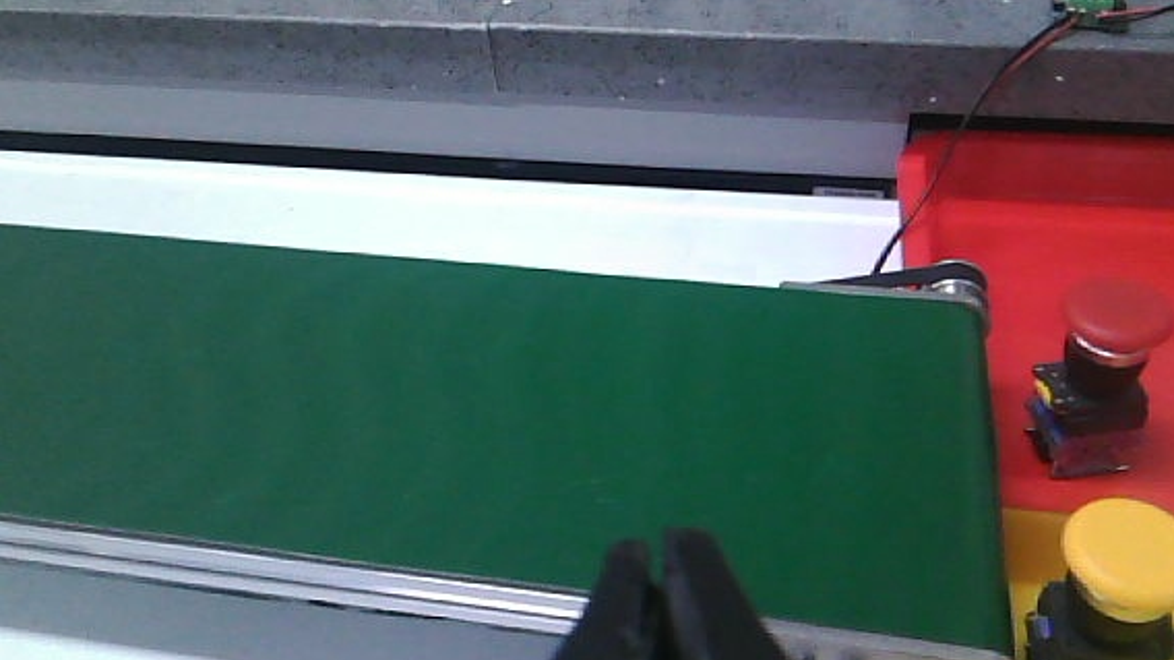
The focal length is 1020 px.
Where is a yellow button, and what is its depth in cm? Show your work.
Pixel: (1137, 563)
Opposite edges: (1098, 502), (1168, 611)
Size in the image = √((1168 - 1098)² + (611 - 502)²) = 130 px
Real size ≈ 3.6 cm
Depth = focal length × real size / size in the image = 1020 × 3.6 / 130 = 28.2 cm
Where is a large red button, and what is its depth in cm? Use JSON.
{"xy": [1119, 315], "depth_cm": 36.6}
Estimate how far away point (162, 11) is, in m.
0.557
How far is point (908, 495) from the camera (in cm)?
32.1
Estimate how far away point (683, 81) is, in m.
0.529
